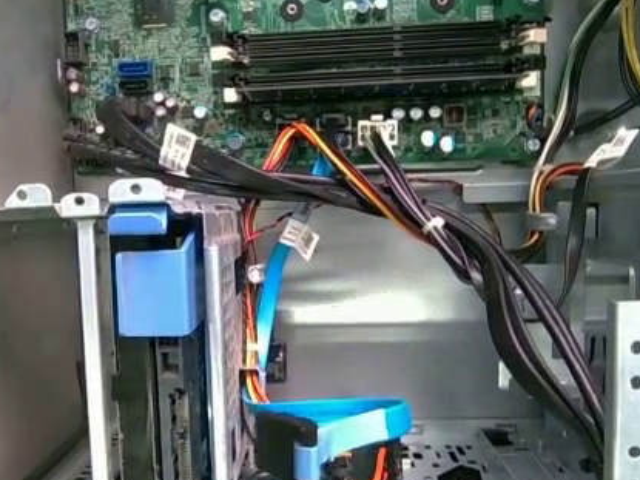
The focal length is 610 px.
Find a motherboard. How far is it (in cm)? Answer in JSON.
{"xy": [242, 10], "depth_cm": 31.2}
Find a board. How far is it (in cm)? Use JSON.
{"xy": [131, 13], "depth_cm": 31.7}
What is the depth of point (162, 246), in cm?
19.0
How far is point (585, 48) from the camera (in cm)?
29.3
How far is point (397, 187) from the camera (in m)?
0.26
